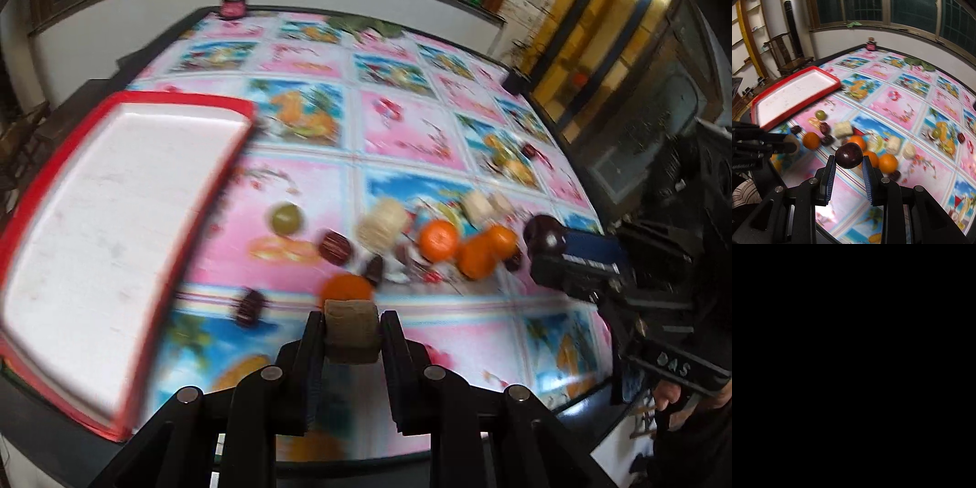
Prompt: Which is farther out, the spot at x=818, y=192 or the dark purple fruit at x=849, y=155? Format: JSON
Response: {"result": "dark purple fruit at x=849, y=155"}

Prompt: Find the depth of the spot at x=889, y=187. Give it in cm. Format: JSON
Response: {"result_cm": 6.8}

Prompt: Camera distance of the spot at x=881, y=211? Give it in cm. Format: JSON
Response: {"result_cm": 14.7}

